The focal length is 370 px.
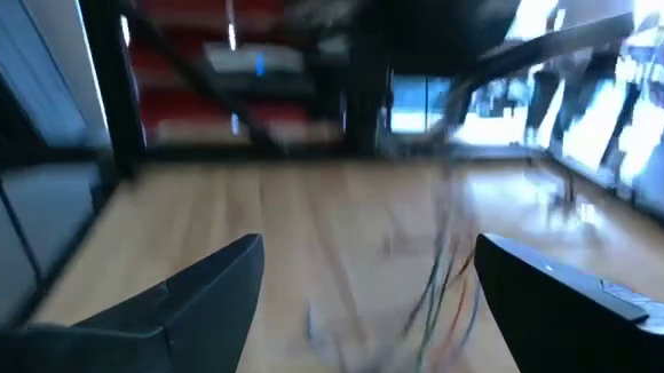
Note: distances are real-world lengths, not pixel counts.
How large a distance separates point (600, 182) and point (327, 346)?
542 millimetres

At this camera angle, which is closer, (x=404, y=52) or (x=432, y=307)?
(x=404, y=52)

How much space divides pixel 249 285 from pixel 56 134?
298.9cm

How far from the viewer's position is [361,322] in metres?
0.33

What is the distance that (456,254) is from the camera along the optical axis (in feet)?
1.39

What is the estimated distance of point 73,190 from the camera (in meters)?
0.52

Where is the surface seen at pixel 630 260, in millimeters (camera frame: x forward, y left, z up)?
(430, -355, -88)

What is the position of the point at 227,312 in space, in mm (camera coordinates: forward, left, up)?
(79, 22, -27)

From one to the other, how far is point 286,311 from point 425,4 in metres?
0.27

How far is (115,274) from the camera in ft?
1.21

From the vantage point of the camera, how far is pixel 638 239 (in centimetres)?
47.0

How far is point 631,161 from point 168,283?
3981 mm

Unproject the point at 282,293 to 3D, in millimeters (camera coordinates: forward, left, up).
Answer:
(358, 48, -103)

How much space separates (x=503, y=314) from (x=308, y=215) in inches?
15.65

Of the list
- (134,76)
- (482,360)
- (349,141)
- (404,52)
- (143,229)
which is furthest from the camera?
(349,141)

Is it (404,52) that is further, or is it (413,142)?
(413,142)

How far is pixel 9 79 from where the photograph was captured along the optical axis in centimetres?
212.2

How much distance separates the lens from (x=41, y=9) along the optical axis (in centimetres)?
243.7

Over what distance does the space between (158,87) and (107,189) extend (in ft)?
0.56

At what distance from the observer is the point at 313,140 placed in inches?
25.13

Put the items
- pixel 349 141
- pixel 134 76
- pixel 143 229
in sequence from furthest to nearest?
pixel 349 141 → pixel 134 76 → pixel 143 229

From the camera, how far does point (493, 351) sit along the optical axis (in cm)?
30.9

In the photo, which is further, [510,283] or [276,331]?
[276,331]
